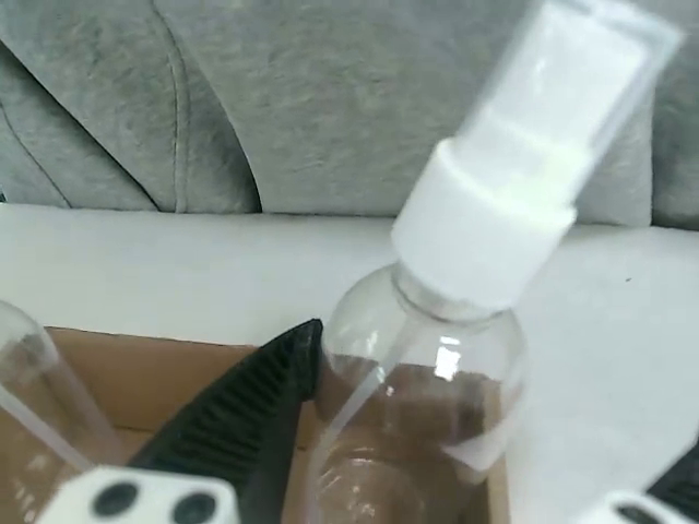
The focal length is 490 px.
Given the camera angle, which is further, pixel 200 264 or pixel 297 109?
pixel 200 264

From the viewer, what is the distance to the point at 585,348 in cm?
19.7

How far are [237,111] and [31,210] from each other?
0.19 meters

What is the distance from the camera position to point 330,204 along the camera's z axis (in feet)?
0.78

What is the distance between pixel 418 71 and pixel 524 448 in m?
0.13

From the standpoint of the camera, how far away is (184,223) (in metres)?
0.28

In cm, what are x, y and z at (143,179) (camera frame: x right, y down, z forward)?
(-11.3, -4.4, 26.2)

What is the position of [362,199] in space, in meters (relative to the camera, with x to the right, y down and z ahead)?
(0.002, -0.029, 0.227)

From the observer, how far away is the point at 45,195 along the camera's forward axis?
0.29 m

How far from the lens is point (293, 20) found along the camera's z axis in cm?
14.6

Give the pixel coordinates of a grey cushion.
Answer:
(217, 97)

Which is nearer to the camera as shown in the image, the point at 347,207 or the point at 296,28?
the point at 296,28

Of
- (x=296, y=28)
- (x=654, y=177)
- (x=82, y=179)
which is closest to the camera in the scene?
(x=296, y=28)

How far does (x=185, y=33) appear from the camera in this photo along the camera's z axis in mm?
159

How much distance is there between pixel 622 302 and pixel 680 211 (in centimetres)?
5.2

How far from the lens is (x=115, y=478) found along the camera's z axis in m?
0.07

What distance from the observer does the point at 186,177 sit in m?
0.26

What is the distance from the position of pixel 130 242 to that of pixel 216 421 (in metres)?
0.21
